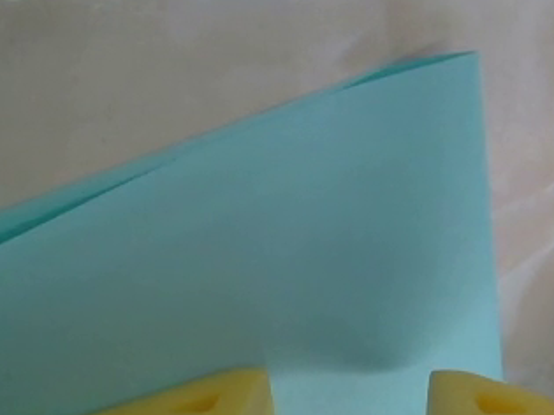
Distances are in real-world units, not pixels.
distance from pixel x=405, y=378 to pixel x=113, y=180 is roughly 6.2 cm
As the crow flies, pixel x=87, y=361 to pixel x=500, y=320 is 7.7 cm.
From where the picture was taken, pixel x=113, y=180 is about 7.4 cm away.
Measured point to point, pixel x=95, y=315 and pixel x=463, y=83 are 5.9 cm apart.
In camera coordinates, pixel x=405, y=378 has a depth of 11.2 cm.
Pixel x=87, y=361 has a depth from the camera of 7.9 cm.
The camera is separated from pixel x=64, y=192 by 7.2 cm.
